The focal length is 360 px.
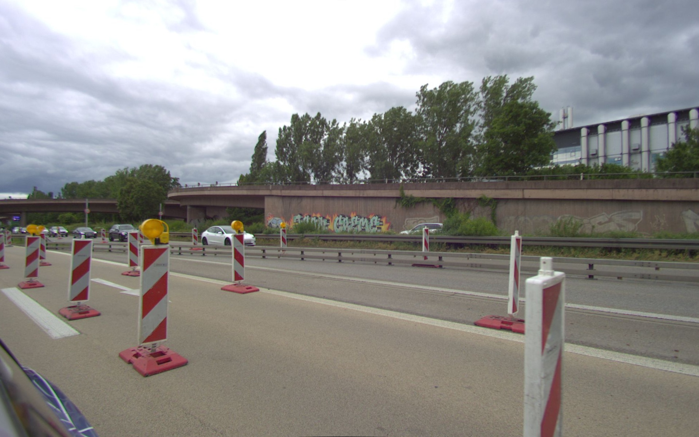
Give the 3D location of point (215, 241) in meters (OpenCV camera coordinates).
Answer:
(-8.38, 1.54, 23.71)

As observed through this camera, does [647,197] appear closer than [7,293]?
No

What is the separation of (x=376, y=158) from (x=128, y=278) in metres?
42.3

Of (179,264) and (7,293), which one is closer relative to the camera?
(7,293)

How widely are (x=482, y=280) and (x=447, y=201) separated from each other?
68.7ft

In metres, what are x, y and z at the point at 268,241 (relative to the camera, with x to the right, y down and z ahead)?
(-5.29, 1.69, 25.57)

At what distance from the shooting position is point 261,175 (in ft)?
246

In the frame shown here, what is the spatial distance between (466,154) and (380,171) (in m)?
11.0

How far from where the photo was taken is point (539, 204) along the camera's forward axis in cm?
2524

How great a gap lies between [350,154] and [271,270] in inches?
1720

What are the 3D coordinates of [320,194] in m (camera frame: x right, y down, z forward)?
(-2.49, -2.40, 39.00)

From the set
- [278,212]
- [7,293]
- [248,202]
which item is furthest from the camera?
[248,202]

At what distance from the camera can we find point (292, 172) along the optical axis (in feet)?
225

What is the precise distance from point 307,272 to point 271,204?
1376 inches

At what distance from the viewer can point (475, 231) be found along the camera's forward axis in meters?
15.7

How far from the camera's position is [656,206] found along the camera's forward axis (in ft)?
69.4

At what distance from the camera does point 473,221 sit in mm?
16061

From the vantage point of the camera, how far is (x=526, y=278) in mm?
9592

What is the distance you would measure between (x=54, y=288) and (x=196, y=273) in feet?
11.5

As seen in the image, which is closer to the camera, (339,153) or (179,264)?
(179,264)

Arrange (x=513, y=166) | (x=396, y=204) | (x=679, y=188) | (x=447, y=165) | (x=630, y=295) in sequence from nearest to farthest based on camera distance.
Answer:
1. (x=630, y=295)
2. (x=679, y=188)
3. (x=396, y=204)
4. (x=513, y=166)
5. (x=447, y=165)

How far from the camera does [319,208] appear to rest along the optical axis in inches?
1560

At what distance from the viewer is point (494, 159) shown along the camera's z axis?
3674cm
